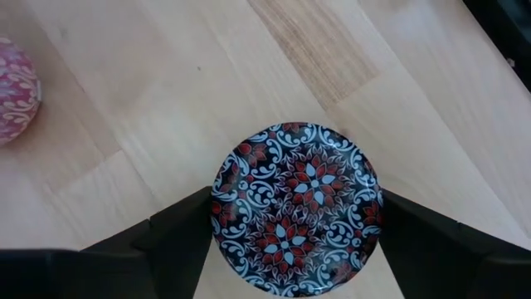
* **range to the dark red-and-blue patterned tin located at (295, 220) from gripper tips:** 0.017 meters
